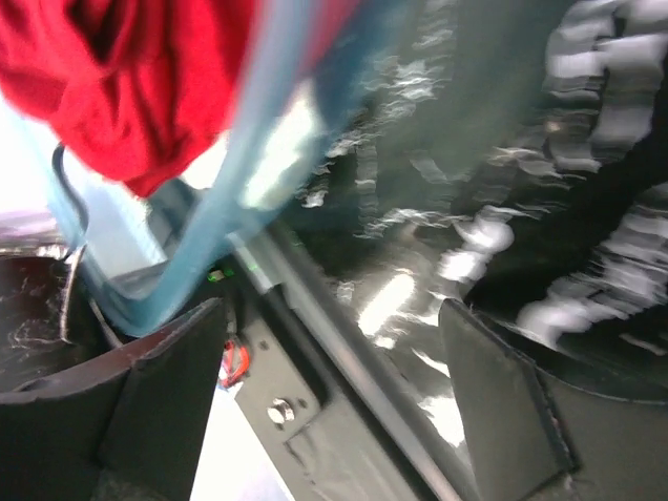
Estimate depth: the spot at pixel column 63, row 61. Measure in millimeters. Just the number.
143
Depth of the spot at pixel column 470, row 223 from the viewer? Measure in millimeters. Just the number.
141
How far does the spot at pixel column 4, row 370 lie from the point of view of this shot? Measure in millimeters. Just the number.
152
